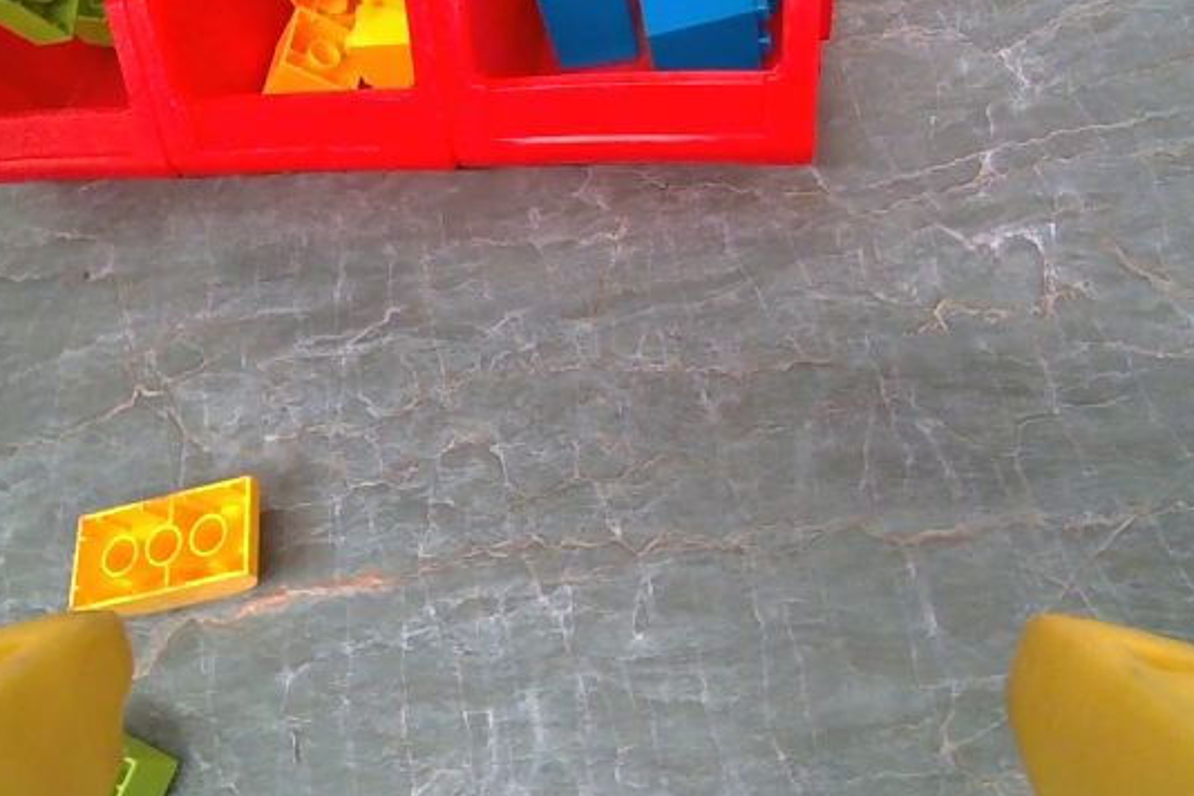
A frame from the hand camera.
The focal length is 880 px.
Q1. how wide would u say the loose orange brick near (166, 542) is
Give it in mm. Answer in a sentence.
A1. The real-world width of the loose orange brick near (166, 542) is close to 36 mm.

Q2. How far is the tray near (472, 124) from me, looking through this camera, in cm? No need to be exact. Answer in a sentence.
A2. Along the camera's viewing axis, the tray near (472, 124) is 30 cm out.

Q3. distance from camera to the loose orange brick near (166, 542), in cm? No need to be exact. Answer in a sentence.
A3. The camera sees the loose orange brick near (166, 542) at a depth of 28 cm.

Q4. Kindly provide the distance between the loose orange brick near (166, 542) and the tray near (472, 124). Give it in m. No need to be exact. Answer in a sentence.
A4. The estimated distance from the tray near (472, 124) to the loose orange brick near (166, 542) is 0.17 m.

